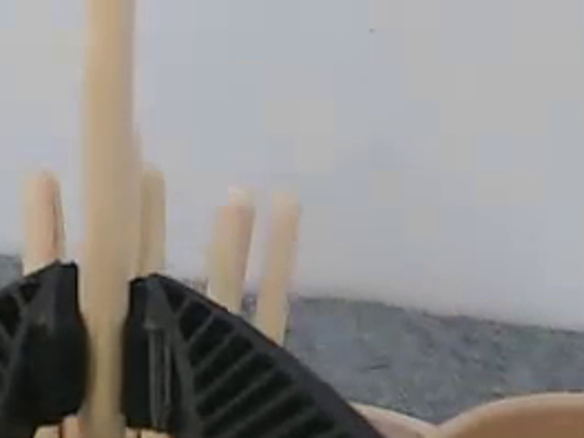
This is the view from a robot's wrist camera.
<question>Find the real distance, not the image one, between pixel x=193, y=255 and pixel x=58, y=162. In millimeters, please.</question>
<answer>74 millimetres.</answer>
<question>Estimate the distance from the camera to pixel x=447, y=96. In millimeters, please.</question>
<answer>403 millimetres.</answer>
<question>At what distance from the camera does pixel x=58, y=162 appear? In millimeters, please.</question>
<answer>413 millimetres.</answer>
<question>Straight-line distance, pixel x=423, y=397 to pixel x=520, y=308? In millimeters, please.</question>
<answer>80 millimetres.</answer>
<question>how about pixel x=193, y=255, is it farther than 800 millimetres from the camera
(Y/N)</question>
<answer>N.</answer>
<question>Are the camera and pixel x=520, y=308 separated by more than 630 millimetres? (Y/N)</question>
<answer>N.</answer>
<question>I'd like the distance from the camera to pixel x=403, y=262. In millimeters, please.</question>
<answer>451 millimetres.</answer>
